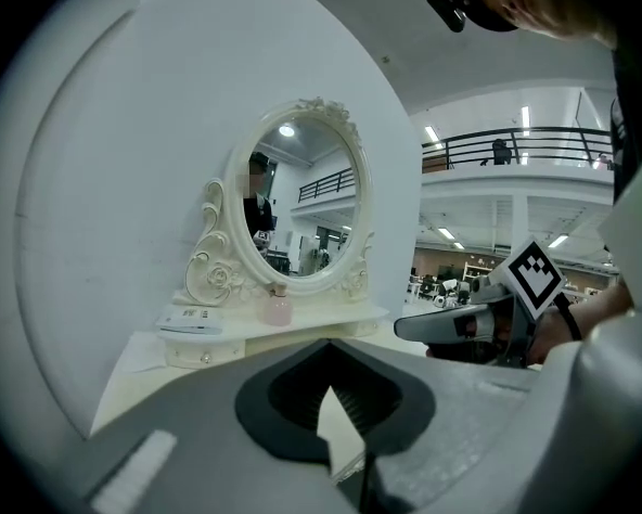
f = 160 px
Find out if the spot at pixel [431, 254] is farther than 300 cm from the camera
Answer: Yep.
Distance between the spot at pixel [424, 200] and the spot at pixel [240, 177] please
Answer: About 341.6 cm.
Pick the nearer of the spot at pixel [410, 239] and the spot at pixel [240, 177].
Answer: The spot at pixel [240, 177].
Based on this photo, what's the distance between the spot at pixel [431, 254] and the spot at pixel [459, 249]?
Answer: About 106.6 cm.
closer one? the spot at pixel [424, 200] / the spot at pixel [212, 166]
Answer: The spot at pixel [212, 166].
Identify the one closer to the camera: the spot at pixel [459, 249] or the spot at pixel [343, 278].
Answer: The spot at pixel [343, 278].
